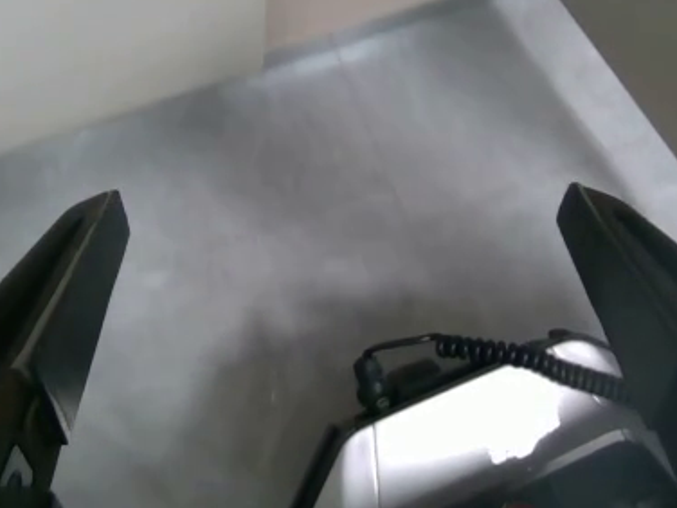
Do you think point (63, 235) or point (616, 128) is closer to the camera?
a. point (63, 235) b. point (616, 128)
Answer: a
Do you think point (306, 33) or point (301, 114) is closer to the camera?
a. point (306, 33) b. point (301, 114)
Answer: a
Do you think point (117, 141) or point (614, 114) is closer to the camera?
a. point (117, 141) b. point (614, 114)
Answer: a
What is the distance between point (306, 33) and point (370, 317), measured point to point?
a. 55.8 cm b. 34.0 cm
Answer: b
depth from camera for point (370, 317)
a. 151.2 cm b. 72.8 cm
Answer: b
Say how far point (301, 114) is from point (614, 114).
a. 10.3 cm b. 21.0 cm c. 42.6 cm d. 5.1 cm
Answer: c
